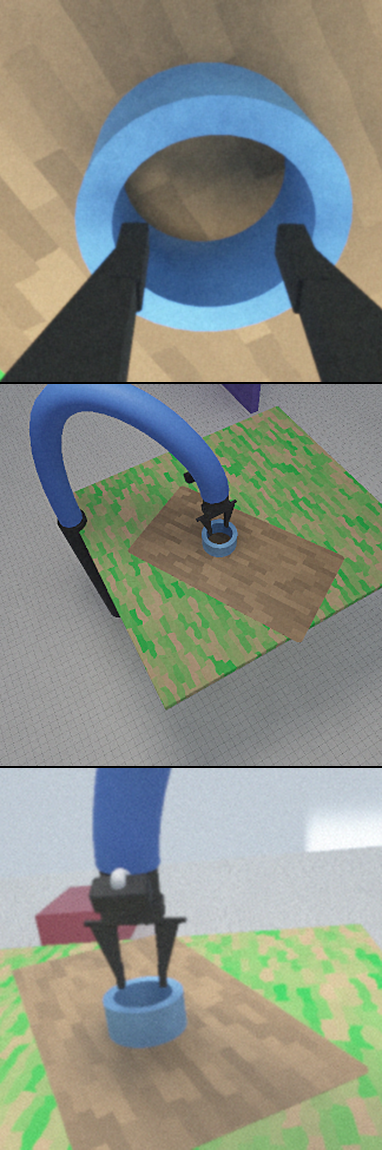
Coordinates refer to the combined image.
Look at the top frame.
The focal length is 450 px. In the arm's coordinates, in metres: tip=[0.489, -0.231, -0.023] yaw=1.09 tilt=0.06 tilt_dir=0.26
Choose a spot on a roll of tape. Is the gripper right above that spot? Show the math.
Roll of tape: at (244, 258)
Where the gripper would land: (200, 166)
Error right in the image ≈ 0.020 m
Error up in the image ≈ -0.038 m
Image right, in the arm's axes = (cos(yaw), sin(yaw)) = (cos(1.09), sin(1.09)) = (0.462, 0.887)
Image up, in the arm's axes = (-sin(yaw), cos(yaw)) = (-0.887, 0.462)
Move = error right × image right + error up × image up = 0.020 × (0.462, 0.887) + (-0.038) × (-0.887, 0.462) = (0.043, 0.000) m
Target = tip + move = (0.489, -0.231) + (0.043, 0.000) = (0.532, -0.231) m
Length of the move = √(0.043² + 0.000²) = 0.043 m
Lined up (within 0.02 m)? 0.043 ≥ 0.02, so no
